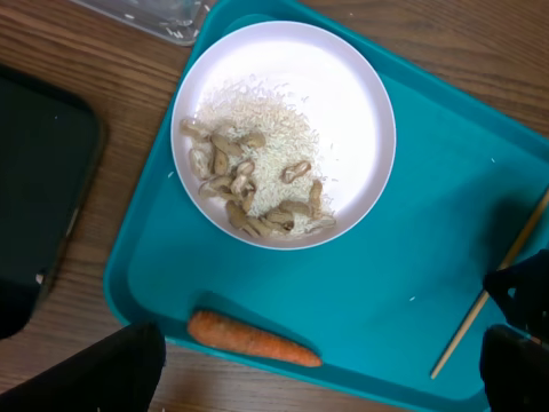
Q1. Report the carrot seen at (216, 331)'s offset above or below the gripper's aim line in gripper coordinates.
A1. 0.156 metres down.

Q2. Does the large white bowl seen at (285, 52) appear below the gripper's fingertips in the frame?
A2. No.

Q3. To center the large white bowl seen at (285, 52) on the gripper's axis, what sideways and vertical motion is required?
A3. 0.032 metres left, 0.052 metres up.

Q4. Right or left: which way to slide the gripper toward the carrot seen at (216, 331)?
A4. Left.

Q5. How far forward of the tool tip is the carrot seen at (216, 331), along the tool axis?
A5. 0.161 metres.

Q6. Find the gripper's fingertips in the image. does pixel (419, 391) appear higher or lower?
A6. Lower.

